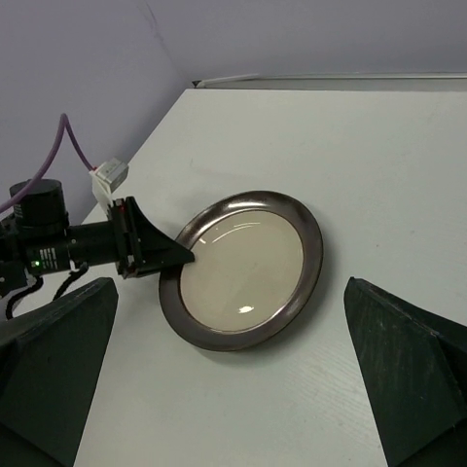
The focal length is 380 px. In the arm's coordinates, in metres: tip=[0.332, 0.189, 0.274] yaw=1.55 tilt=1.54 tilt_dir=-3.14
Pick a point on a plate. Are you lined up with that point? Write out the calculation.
Plate: at (249, 281)
Where the gripper would land if it went straight down: (380, 426)
Error right in the picture ≈ -0.121 m
Error up in the picture ≈ 0.181 m
Picture right, in the arm's axes = (cos(yaw), sin(yaw)) = (cos(1.55), sin(1.55)) = (0.021, 1.000)
Picture up, in the arm's axes = (-sin(yaw), cos(yaw)) = (-1.000, 0.021)
Move = error right · picture right + error up · picture up = -0.121 · (0.021, 1.000) + 0.181 · (-1.000, 0.021) = (-0.184, -0.117) m
New position = tip + move = (0.332, 0.189) + (-0.184, -0.117) = (0.148, 0.072) m
Distance to move = √((-0.184)² + (-0.117)²) = 0.218 m
Lined up (within 0.02 m)? 0.218 ≥ 0.02, so no
